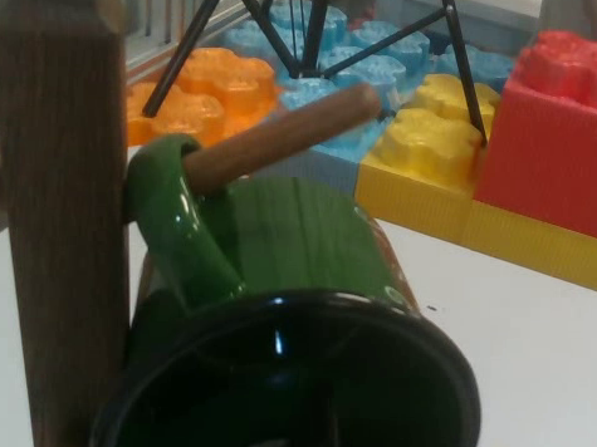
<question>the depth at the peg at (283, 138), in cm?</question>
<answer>17.2 cm.</answer>
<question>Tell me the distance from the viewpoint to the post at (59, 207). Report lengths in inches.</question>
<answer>6.5 in.</answer>
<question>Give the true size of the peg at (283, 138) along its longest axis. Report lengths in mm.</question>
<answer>49 mm.</answer>
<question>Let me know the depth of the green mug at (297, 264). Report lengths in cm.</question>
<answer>18.3 cm.</answer>
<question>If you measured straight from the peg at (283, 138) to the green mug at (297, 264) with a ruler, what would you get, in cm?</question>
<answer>3.1 cm.</answer>
